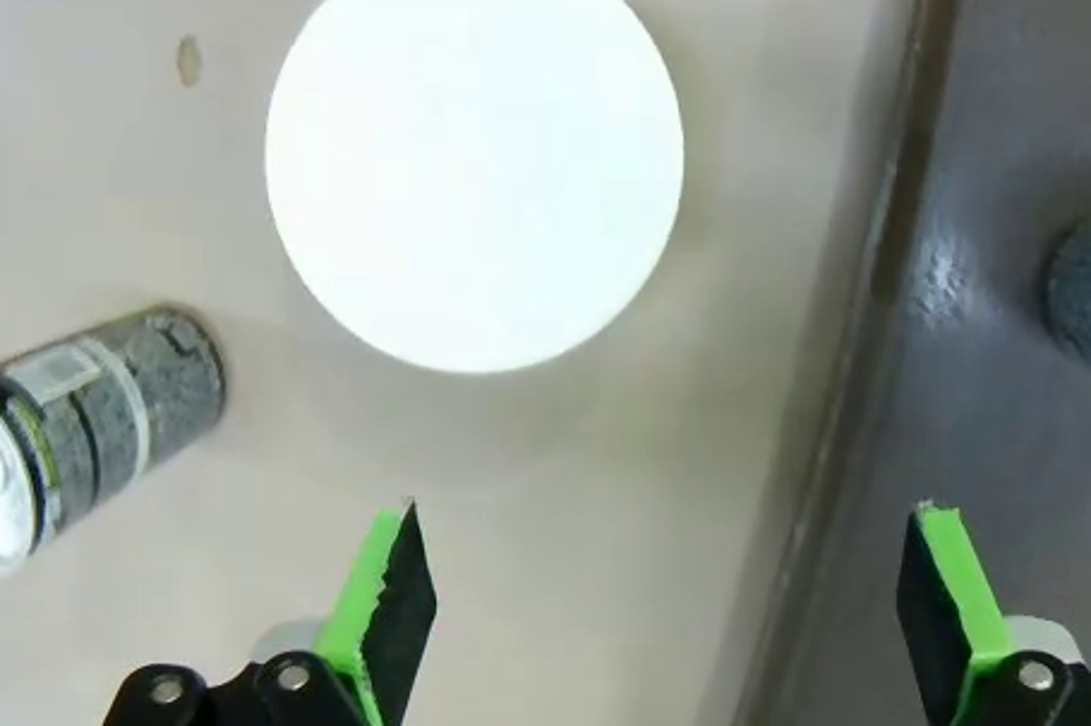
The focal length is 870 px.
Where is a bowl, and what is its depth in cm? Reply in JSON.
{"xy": [475, 147], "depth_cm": 21.7}
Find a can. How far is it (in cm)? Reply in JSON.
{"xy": [53, 432], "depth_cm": 19.0}
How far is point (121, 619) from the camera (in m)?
0.310
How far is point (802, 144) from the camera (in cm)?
26.1
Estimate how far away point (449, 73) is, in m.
0.215
